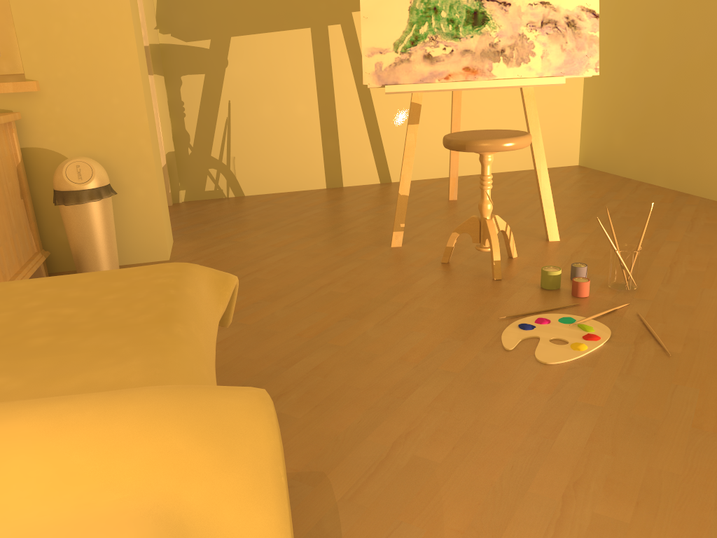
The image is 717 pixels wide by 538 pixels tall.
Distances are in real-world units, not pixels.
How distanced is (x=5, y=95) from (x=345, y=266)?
1594 millimetres

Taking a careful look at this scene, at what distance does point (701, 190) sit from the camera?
3620mm

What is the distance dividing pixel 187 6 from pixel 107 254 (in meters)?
2.03

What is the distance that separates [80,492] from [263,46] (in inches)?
151

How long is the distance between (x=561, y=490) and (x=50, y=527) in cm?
98

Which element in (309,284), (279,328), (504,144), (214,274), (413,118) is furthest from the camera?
(413,118)

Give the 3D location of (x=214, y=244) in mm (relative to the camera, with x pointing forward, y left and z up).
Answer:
(3168, 734, 123)

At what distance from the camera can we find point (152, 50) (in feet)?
12.8

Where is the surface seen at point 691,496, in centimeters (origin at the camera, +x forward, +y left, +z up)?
(123, -66, -45)

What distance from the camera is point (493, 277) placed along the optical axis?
8.09 feet

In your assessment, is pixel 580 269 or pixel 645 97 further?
pixel 645 97

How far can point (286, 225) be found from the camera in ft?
11.4

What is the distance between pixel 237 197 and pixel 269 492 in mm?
3742

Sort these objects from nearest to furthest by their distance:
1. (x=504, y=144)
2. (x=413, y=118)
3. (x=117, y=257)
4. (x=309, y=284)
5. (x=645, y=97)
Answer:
(x=504, y=144), (x=309, y=284), (x=117, y=257), (x=413, y=118), (x=645, y=97)

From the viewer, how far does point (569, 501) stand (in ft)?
4.05

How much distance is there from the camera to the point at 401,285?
8.07ft

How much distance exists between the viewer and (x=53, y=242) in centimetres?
281

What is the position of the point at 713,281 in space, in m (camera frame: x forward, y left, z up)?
(2.33, -1.34, -0.05)

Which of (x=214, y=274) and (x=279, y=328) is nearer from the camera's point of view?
(x=214, y=274)

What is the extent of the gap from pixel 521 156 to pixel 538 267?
233 cm

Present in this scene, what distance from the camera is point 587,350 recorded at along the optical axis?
1837 mm

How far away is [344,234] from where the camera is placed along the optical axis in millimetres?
3234

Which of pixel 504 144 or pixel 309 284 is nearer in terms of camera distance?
pixel 504 144
